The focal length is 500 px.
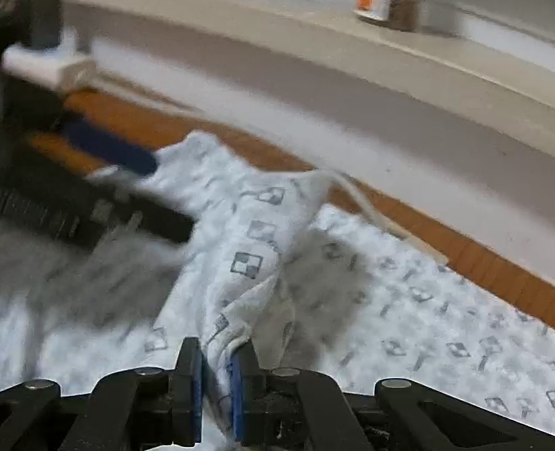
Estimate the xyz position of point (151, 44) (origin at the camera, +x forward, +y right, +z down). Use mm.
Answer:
(439, -114, -168)

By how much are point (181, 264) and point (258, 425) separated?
14.7cm

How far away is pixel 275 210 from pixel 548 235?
0.18 metres

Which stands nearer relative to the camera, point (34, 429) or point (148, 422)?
point (34, 429)

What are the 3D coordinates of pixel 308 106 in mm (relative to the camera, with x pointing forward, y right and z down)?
(357, 23, -85)

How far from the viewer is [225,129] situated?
397 mm

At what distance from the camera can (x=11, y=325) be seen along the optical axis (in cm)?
18.4

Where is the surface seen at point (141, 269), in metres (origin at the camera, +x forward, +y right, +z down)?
(0.227, -0.062, 0.020)

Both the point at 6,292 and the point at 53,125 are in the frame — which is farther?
the point at 53,125

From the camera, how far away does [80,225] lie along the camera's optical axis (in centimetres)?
17.3

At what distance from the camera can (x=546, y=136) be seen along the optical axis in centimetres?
22.2

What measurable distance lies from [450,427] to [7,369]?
0.16 meters

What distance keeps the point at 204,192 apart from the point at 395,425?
0.23 m

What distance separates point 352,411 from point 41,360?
0.14 m

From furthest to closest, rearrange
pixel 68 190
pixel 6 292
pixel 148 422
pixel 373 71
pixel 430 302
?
pixel 373 71 > pixel 430 302 > pixel 6 292 > pixel 68 190 > pixel 148 422

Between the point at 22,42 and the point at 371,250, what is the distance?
445 millimetres

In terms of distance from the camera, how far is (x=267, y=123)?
383mm

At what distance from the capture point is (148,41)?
441mm

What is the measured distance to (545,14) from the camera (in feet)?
1.00

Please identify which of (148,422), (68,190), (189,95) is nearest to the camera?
(148,422)

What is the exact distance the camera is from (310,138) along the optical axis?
0.36 meters

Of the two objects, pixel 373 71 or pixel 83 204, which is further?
pixel 373 71

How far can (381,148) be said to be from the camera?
331mm
